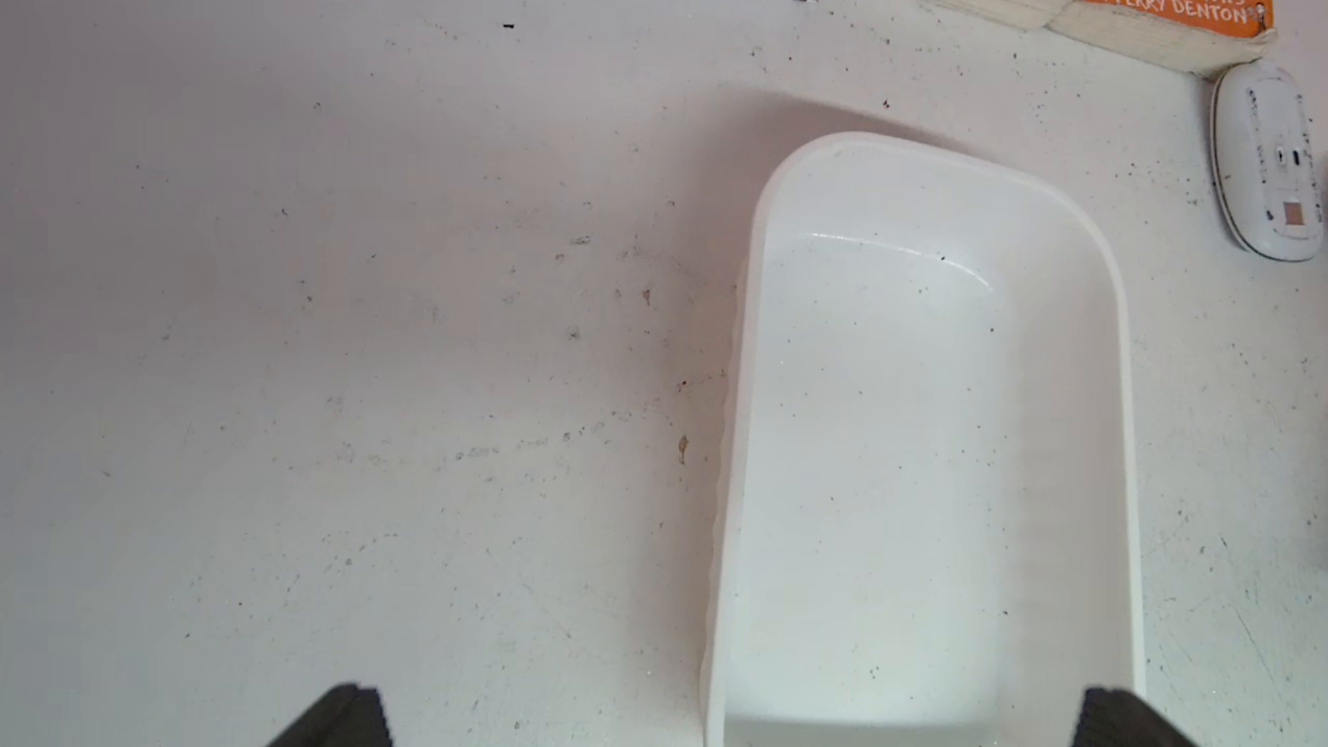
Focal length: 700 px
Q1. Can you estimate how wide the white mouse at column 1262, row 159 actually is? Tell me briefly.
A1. Roughly 2.3 in.

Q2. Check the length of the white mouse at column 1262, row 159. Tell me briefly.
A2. 4.3 in.

